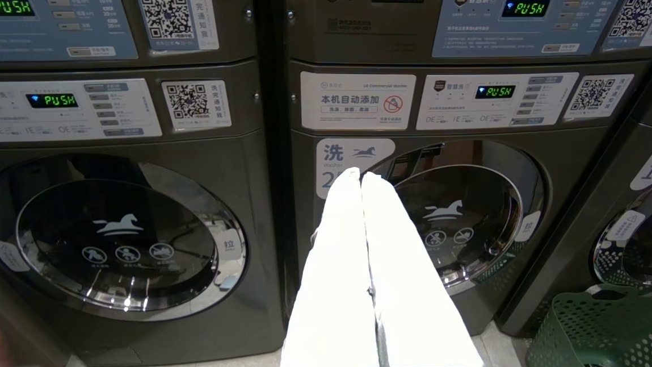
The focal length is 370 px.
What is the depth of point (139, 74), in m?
0.58
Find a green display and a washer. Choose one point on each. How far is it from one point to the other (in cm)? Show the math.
Green display: at (40, 100), depth ≈ 59.2 cm
Washer: at (617, 242), depth ≈ 97.3 cm
Difference in the image plane ≈ 126.0 cm
Depth difference = 97.3 - 59.2 = 38.1 cm
Distance = √(difference in the image plane² + depth difference²) = √(126.0² + 38.1²) = 131.6 cm
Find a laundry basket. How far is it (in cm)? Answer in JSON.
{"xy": [610, 348], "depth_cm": 130.0}
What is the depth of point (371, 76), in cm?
62.1
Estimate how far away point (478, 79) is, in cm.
63.7
